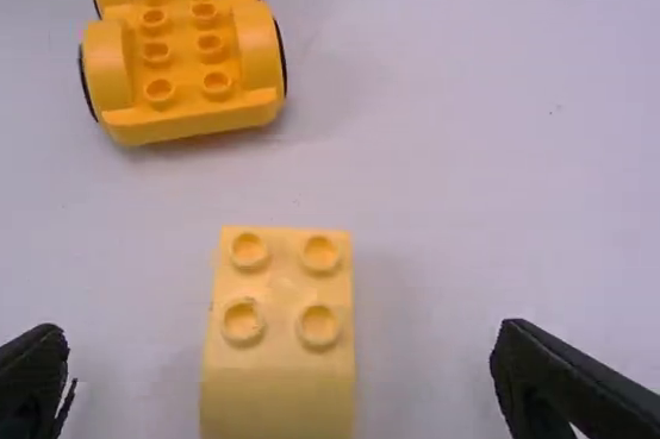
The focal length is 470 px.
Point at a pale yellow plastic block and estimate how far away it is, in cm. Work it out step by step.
Pixel: (276, 393)
Edge pixels: (206, 338), (352, 344)
Size in pixels = sqrt((352 - 206)^2 + (344 - 338)^2) = 146 px
Actual size ≈ 3.0 cm
Depth = focal length * actual size / size in pixels = 470 * 3.0 / 146 = 9.7 cm
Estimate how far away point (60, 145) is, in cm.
15.3
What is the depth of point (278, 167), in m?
0.147
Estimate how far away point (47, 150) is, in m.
0.152
